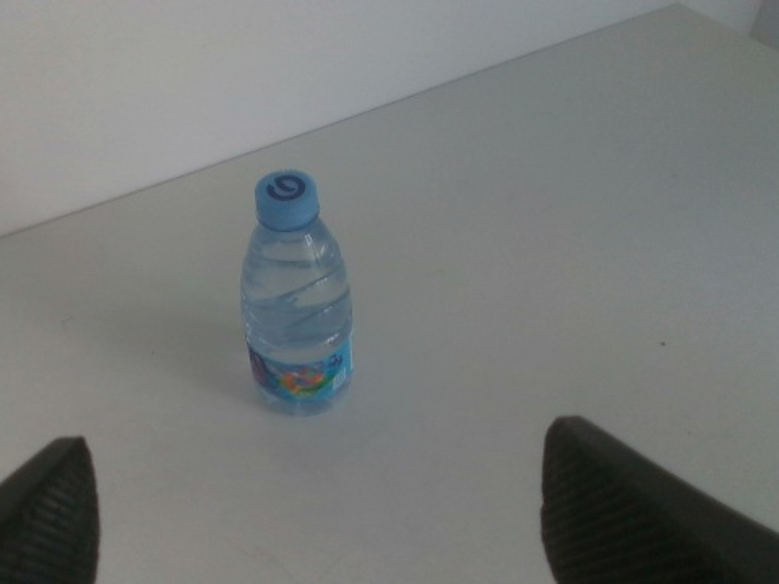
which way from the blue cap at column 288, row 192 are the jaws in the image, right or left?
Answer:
Right
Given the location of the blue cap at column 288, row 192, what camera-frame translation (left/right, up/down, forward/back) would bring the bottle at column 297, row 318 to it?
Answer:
Left 0.2 in, up 2.5 in and back 1.5 in
